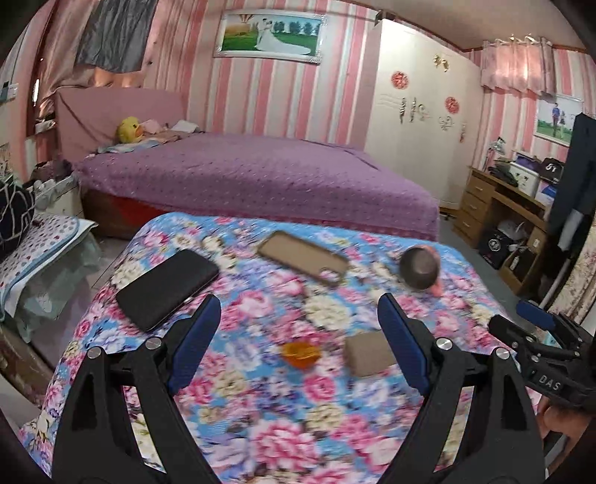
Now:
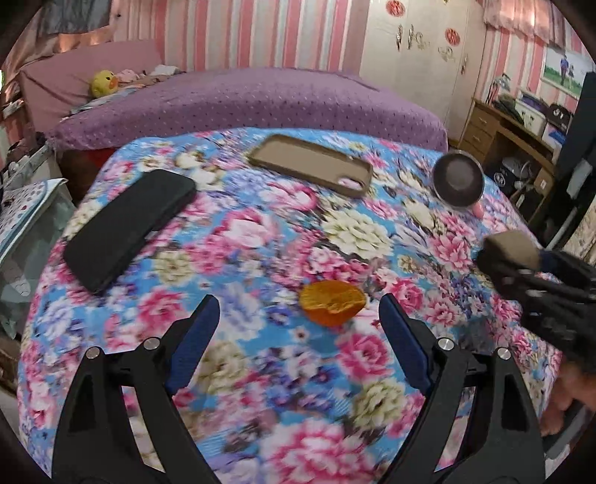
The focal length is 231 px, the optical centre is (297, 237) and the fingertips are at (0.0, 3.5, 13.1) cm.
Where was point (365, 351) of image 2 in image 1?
[321, 385]
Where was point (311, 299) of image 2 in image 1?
[289, 351]
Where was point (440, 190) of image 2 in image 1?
[404, 276]
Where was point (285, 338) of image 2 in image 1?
[271, 372]
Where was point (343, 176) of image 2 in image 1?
[325, 269]
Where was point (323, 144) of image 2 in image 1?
[313, 241]
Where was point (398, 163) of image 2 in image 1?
[372, 256]
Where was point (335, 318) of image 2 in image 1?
[302, 363]
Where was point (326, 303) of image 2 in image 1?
[297, 353]
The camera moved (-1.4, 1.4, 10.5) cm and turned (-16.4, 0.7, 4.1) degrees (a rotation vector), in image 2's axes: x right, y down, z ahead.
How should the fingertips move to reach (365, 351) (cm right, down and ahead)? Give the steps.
Match in image 1: (321, 385)
Lens distortion: too large to triangulate
Depth by eye ≈ 13.0 cm
Right of the camera ≈ 4.3 cm
Down from the camera ≈ 7.3 cm
From the fingertips = (right, down, depth) - fingertips = (4.3, 7.3, 13.0) - (0.0, 3.5, 13.1) = (4.3, 3.8, -0.1) cm
Is that point where the fingertips would close? no
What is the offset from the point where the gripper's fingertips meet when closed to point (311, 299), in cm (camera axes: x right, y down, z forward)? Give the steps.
Match in image 1: (289, 351)
Lens distortion: too large to triangulate
Depth by eye ≈ 13.7 cm
Right of the camera = (x - centre x) · depth / focal length = (311 - 297) · 13.7 / 231 = 0.8 cm
Down from the camera = (y - centre y) · depth / focal length = (299 - 237) · 13.7 / 231 = 3.7 cm
From the fingertips = (right, down, depth) - fingertips = (0.8, 3.7, 13.7) - (0.0, 3.5, 13.1) = (0.8, 0.2, 0.6) cm
Is that point where the fingertips would close? maybe
